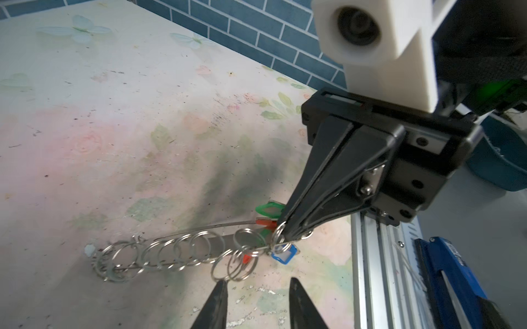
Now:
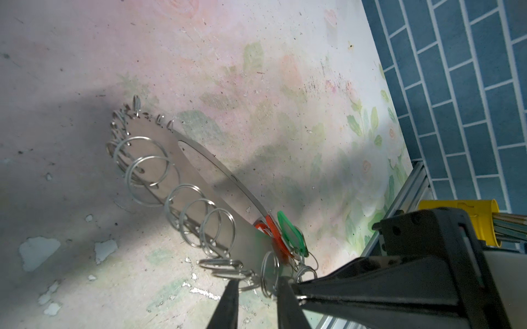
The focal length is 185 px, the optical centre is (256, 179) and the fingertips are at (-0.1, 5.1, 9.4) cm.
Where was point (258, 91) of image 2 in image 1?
[178, 153]
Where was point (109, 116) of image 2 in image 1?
[75, 253]
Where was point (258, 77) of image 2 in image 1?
[172, 145]
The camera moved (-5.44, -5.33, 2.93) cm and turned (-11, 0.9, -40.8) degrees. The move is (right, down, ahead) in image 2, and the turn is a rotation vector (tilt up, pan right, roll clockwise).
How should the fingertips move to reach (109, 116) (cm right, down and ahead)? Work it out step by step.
Match in image 1: (75, 253)
Lens distortion: small, but non-square pixels can throw off triangulation
Depth by eye ≈ 15.2 cm
Right of the camera ≈ -12.1 cm
Down from the camera ≈ -4.9 cm
Offset = (right, down, depth) - fingertips = (-12.1, -4.9, 15.2) - (-0.1, 5.1, 9.4) = (-12.0, -10.0, 5.8) cm
Between the fingers? no
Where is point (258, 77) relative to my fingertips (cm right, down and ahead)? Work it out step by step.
Match in image 1: (172, 145)
Lens distortion: small
Corrected for the turn = (172, 145) rotated by (11, -0.9, 40.8) degrees = (221, 56)
Parallax in x = 221 - 258 = -37 px
Pixels from centre = 221 - 256 = -35 px
Depth = (focal length · move right - pixels from centre · move ahead) / parallax = (185 · (-5.44) - (-35) · 2.93) / (-37) = (-1006.4 - (-102.55)) / (-37) = -903.85 / (-37) = 24.4 cm
Right of the camera ≈ 0.2 cm
Down from the camera ≈ -12.6 cm
Offset = (right, down, depth) - fingertips = (0.2, -12.6, 24.4) - (-0.1, 5.1, 9.4) = (0.3, -17.7, 15.0) cm
Between the fingers? no
